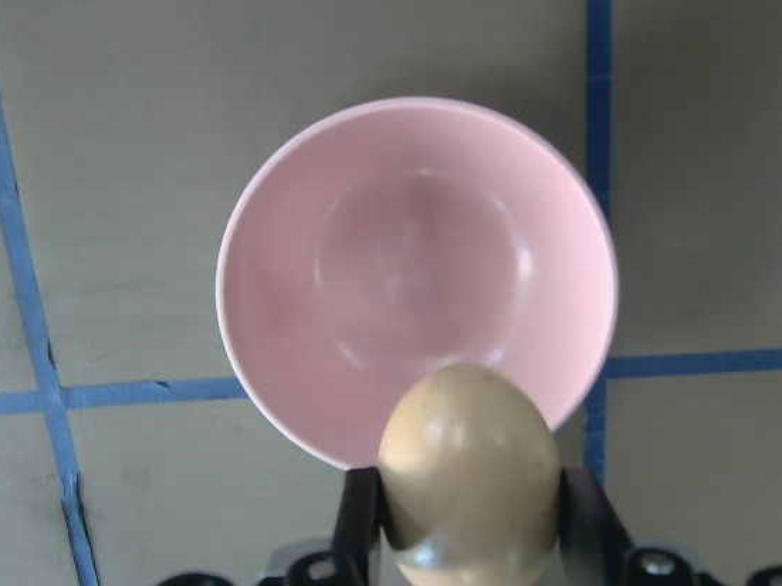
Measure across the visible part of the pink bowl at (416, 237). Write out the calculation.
True size: about 13.3 cm
Edges: (217, 314), (608, 236)
Size in pixels = sqrt((608 - 217)^2 + (314 - 236)^2) = 399 px
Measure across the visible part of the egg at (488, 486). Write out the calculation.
True size: about 3.9 cm
Edges: (383, 486), (558, 486)
Size in pixels = 558 - 383 = 175 px
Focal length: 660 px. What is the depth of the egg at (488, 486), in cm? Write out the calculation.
Distance from the camera = focal length * true size / size in pixels = 660 * 3.9 / 175 = 14.7 cm
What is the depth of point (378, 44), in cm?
25.2
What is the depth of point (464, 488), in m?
0.14
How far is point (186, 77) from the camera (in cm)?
25.6
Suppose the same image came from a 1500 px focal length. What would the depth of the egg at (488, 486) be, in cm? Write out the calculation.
Distance from the camera = focal length * true size / size in pixels = 1500 * 3.9 / 175 = 33.4 cm
